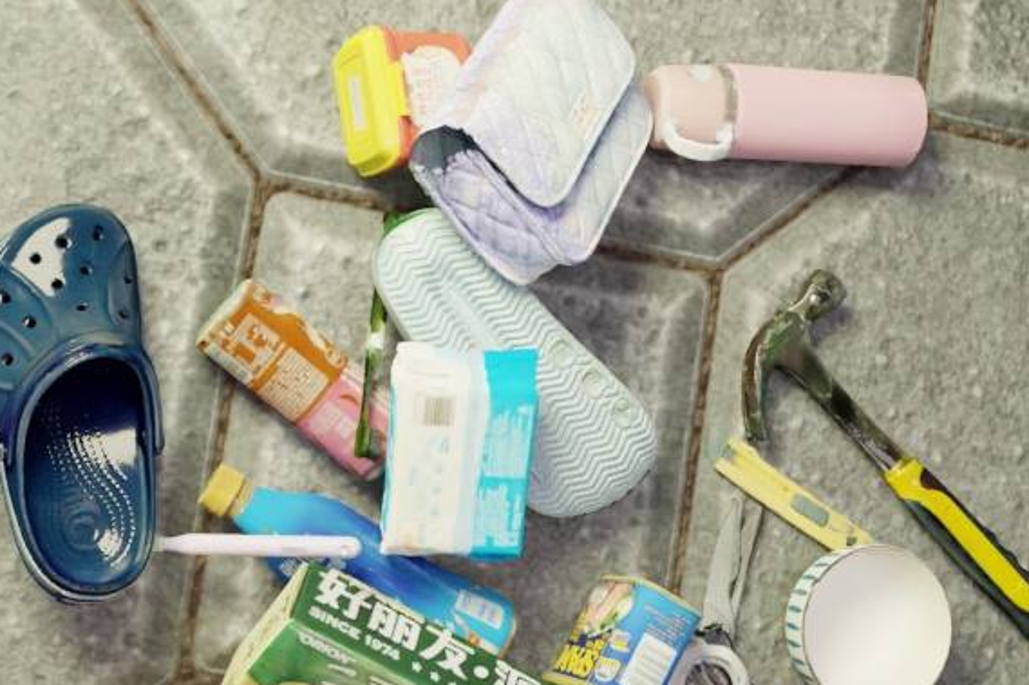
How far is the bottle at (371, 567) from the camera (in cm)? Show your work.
Edges: (210, 476), (514, 625)
Physical span parallel to the image plane ≈ 21.9 cm
Apparent span = √((514 − 210)² + (625 − 476)²) = 339 px
Focal length ≈ 1660 px
Depth = focal length × physical span ÷ apparent span = 1660 × 21.9 ÷ 339 = 107.2 cm
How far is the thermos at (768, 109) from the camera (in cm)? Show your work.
Edges: (652, 111), (929, 120)
Physical span parallel to the image plane ≈ 19.4 cm
Apparent span = √((929 − 652)² + (120 − 111)²) = 277 px
Depth = focal length × physical span ÷ apparent span = 1660 × 19.4 ÷ 277 = 116.3 cm
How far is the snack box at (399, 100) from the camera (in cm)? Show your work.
Edges: (375, 25), (375, 176)
Physical span parallel to the image plane ≈ 10.0 cm
Apparent span = 176 − 25 = 151 px
Depth = focal length × physical span ÷ apparent span = 1660 × 10.0 ÷ 151 = 109.9 cm
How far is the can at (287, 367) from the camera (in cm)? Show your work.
Edges: (202, 327), (379, 471)
Physical span parallel to the image plane ≈ 14.8 cm
Apparent span = √((379 − 202)² + (471 − 327)²) = 228 px
Depth = focal length × physical span ÷ apparent span = 1660 × 14.8 ÷ 228 = 107.8 cm
